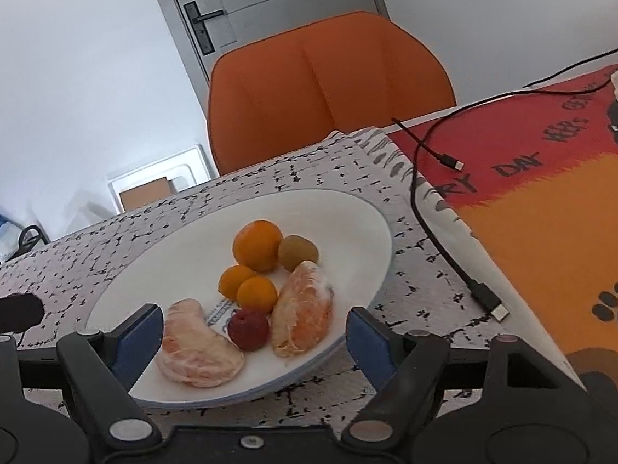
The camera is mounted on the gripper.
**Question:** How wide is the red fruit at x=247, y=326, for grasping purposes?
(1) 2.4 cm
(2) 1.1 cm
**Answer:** (1)

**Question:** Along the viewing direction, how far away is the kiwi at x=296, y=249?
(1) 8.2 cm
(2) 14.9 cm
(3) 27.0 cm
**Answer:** (3)

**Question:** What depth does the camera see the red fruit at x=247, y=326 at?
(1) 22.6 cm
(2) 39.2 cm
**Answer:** (1)

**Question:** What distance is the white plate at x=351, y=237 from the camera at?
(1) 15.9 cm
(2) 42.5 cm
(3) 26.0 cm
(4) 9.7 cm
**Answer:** (3)

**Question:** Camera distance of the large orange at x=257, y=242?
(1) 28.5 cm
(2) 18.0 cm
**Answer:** (1)

